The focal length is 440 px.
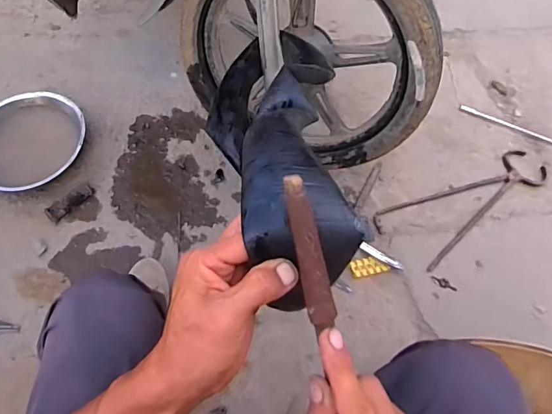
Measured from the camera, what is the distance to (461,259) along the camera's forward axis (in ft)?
3.520

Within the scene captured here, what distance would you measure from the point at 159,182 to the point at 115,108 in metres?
0.251

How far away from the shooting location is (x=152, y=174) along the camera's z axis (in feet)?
3.403

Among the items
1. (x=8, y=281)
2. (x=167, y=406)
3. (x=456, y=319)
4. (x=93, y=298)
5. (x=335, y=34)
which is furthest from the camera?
(x=335, y=34)

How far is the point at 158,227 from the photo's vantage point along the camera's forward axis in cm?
98.0

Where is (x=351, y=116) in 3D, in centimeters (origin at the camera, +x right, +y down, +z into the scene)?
(20.4, -26.1, 128.8)

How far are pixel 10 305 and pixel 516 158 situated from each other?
49.23 inches

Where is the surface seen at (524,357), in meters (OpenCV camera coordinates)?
(0.395, 0.242, 0.847)

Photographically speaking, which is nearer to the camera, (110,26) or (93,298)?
(93,298)

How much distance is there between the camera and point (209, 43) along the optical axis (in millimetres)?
988

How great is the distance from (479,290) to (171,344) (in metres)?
0.893

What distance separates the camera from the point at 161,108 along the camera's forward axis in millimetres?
1132

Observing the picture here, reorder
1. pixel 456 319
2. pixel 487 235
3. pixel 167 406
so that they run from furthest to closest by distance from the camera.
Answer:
pixel 487 235 → pixel 456 319 → pixel 167 406

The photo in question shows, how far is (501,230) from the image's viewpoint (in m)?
1.136

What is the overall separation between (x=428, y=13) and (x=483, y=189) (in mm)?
554

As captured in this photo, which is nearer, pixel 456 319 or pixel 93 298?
pixel 93 298

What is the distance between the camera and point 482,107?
1331 millimetres

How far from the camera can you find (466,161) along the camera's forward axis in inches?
47.88

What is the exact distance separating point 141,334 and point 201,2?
0.753 metres

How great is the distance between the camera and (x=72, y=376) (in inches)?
14.64

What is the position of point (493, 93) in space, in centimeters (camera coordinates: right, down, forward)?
(60.5, -33.2, 136.6)

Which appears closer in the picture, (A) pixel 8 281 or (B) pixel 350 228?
(B) pixel 350 228

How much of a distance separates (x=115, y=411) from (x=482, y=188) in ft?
3.522
